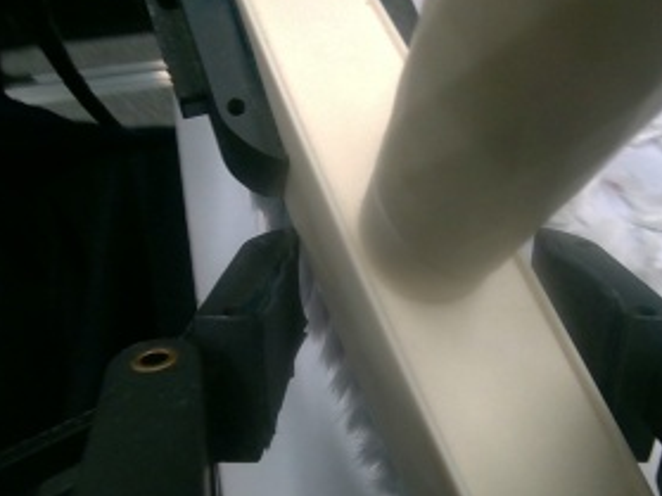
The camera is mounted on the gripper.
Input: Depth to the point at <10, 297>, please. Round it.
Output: The depth is 24 centimeters.
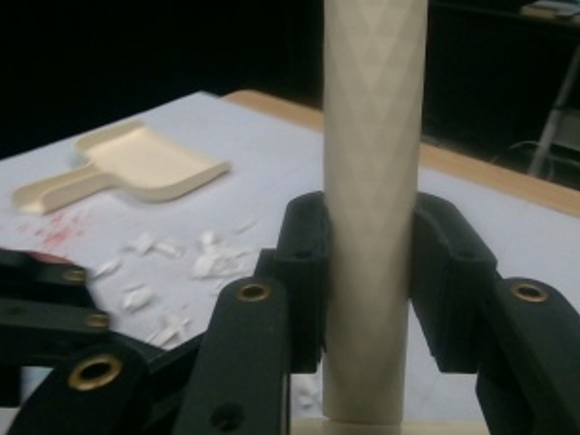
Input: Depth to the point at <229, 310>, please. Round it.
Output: The depth is 7 centimeters.
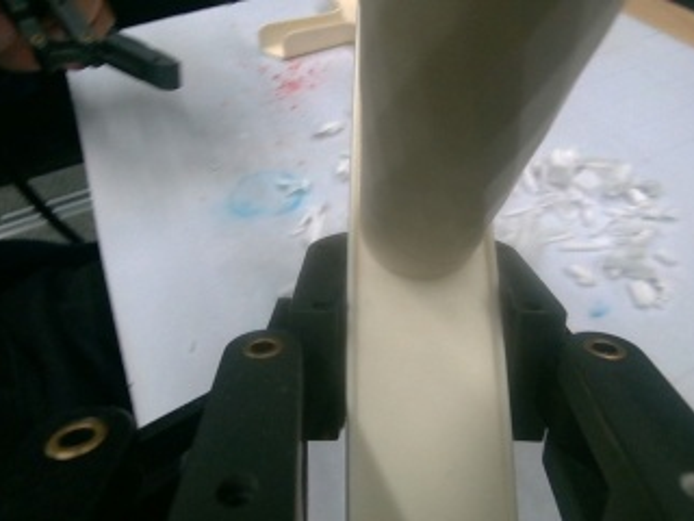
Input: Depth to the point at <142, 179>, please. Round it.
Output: The depth is 33 centimeters.
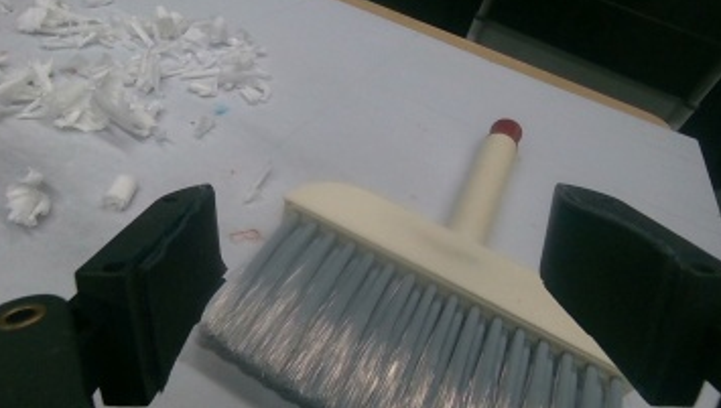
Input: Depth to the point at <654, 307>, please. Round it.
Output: The depth is 7 centimeters.
